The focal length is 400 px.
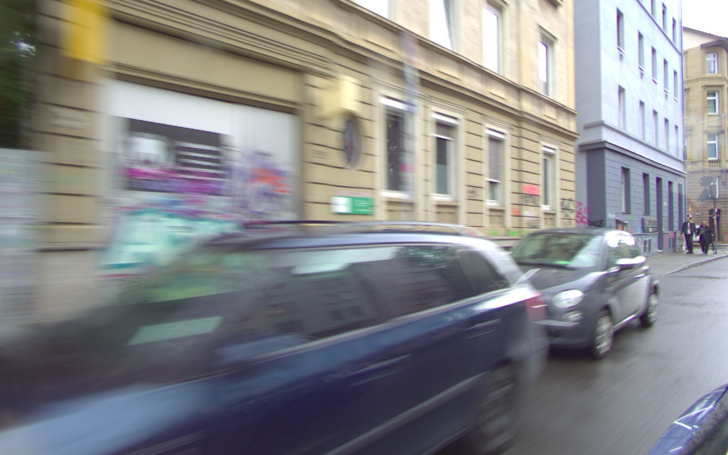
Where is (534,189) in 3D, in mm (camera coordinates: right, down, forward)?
(5063, -1091, 11847)

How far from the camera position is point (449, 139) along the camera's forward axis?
9620mm

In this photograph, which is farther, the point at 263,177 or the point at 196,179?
the point at 263,177

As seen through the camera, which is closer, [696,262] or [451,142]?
[451,142]

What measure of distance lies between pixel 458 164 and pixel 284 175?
15.7 feet

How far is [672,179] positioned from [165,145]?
2652cm

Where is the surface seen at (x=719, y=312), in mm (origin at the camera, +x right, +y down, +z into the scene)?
(6247, 1442, 7032)

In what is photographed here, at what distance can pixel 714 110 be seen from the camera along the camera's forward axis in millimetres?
36413

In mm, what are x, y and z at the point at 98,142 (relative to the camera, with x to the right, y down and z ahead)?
(-3162, -974, 4779)

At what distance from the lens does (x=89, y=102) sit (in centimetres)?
468

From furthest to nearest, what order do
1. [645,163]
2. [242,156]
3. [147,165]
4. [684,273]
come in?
[645,163] → [684,273] → [242,156] → [147,165]

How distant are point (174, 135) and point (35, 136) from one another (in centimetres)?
150

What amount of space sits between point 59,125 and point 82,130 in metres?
0.22

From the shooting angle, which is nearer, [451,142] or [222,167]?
[222,167]

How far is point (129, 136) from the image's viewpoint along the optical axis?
5.16 m

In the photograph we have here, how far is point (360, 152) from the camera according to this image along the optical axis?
7669 mm

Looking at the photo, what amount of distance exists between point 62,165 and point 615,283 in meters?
6.61

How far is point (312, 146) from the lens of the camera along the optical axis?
667 centimetres

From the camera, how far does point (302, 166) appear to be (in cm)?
668

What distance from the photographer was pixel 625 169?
17547mm

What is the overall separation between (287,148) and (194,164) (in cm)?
157

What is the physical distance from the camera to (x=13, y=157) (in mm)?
4216

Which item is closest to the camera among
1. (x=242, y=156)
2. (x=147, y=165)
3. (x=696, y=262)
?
(x=147, y=165)
